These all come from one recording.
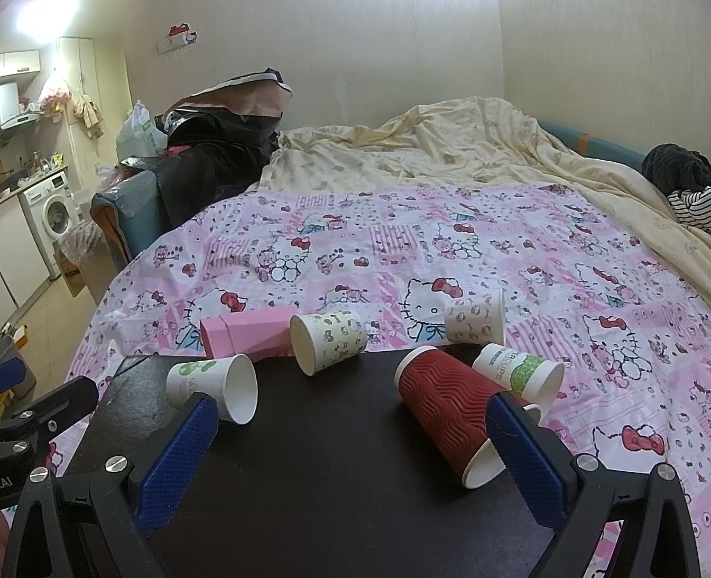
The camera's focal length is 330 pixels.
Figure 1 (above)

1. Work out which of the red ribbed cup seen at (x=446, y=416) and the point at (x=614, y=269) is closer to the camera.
The red ribbed cup seen at (x=446, y=416).
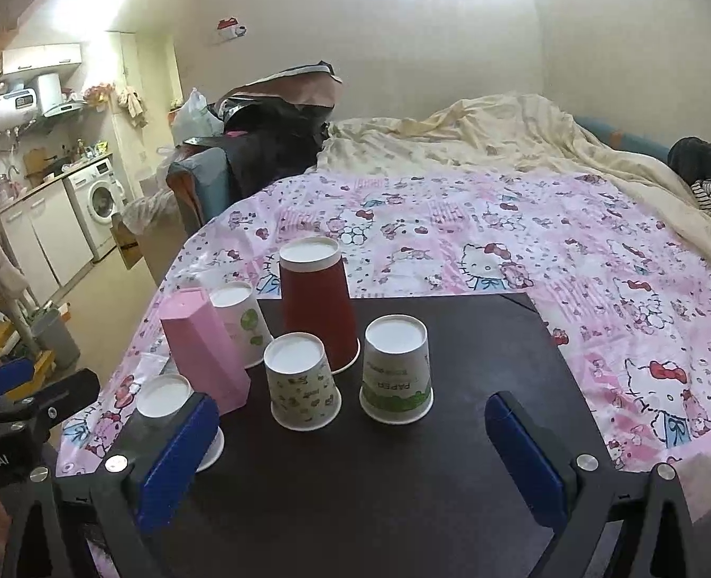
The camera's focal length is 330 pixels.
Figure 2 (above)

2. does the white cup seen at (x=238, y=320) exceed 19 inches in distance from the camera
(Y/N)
N.
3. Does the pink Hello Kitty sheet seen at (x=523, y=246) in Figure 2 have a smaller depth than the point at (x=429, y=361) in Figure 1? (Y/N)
N.
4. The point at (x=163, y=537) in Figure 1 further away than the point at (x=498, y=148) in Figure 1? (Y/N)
N.
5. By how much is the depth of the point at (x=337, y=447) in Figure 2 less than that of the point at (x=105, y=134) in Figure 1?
77.6 inches.
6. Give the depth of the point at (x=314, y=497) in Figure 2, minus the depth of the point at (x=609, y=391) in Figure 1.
-2.2 inches.
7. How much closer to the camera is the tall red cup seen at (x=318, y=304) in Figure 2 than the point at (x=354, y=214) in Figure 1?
17.1 inches.
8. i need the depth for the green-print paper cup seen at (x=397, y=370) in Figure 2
Roughly 9.9 inches.
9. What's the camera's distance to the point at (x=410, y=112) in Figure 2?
Roughly 61.3 inches.
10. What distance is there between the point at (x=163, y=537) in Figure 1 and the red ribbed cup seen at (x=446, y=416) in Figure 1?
Roughly 10.5 inches.
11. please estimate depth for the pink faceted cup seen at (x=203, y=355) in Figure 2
Roughly 10.0 inches.
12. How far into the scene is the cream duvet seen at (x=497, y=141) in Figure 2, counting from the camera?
Roughly 48.1 inches.
